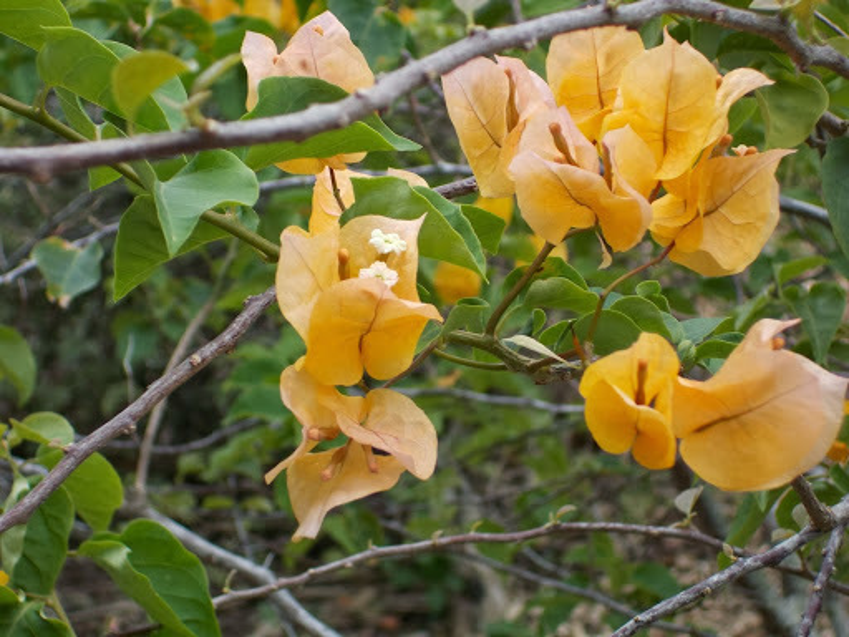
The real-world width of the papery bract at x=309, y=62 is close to 0.033 m.
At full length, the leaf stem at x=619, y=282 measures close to 0.032 m.
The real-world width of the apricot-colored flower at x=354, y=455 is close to 0.044 m.
